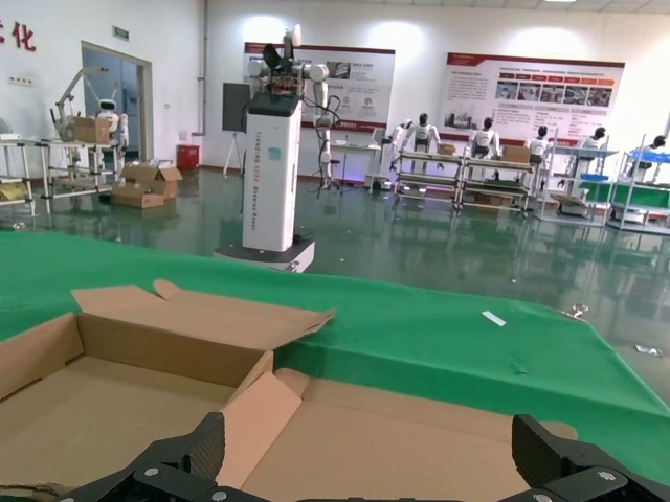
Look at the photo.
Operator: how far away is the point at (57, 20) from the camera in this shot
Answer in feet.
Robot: 15.5 feet
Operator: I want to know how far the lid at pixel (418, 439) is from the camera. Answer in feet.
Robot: 1.3 feet
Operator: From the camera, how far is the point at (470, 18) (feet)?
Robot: 19.2 feet
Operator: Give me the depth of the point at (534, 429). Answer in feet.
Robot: 0.4 feet
